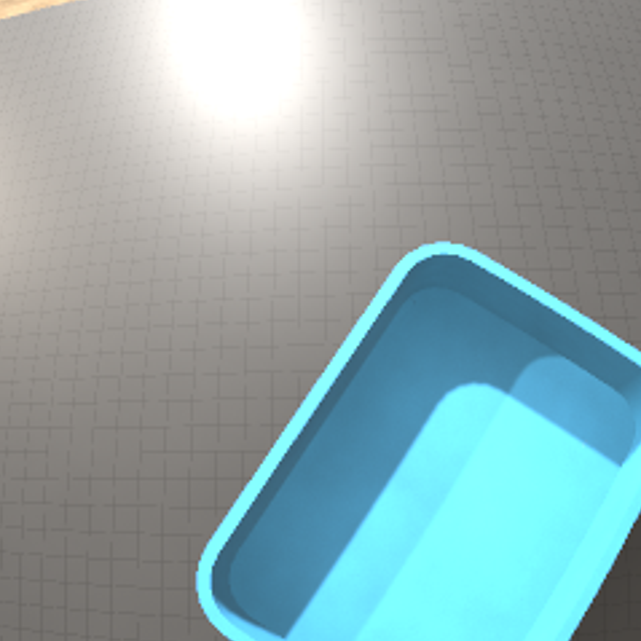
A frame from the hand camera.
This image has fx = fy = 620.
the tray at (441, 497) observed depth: 240 mm
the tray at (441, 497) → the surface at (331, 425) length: 54 mm
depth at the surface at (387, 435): 251 mm
